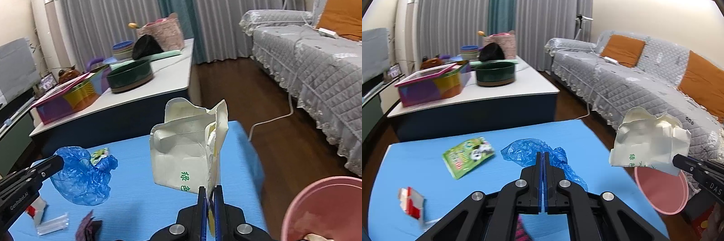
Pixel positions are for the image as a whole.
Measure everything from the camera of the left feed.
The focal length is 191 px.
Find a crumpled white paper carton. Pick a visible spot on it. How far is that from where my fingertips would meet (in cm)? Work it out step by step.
Where the fingertips would meet: at (211, 199), depth ≈ 12.9 cm
Crumpled white paper carton: at (188, 148), depth ≈ 19.1 cm
Ahead = object depth - fingertip depth = 19.1 - 12.9 = 6.2 cm
Right of the fingertips ≈ -2.2 cm
Down from the fingertips ≈ -3.5 cm
Straight-line distance = sqrt(ahead^2 + right^2 + down^2) = sqrt(6.2^2 + (-2.2)^2 + (-3.5)^2) = 7.5 cm
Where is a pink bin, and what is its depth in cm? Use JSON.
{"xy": [346, 228], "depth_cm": 32.7}
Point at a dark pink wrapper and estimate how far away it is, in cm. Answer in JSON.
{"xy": [87, 233], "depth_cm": 23.5}
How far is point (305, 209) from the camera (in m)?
0.310
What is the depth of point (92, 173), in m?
0.208
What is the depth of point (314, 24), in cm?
126.0
